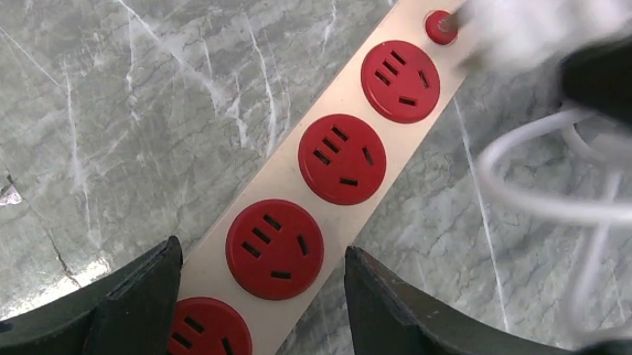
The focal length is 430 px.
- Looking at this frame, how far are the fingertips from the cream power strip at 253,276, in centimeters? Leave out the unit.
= 1.1
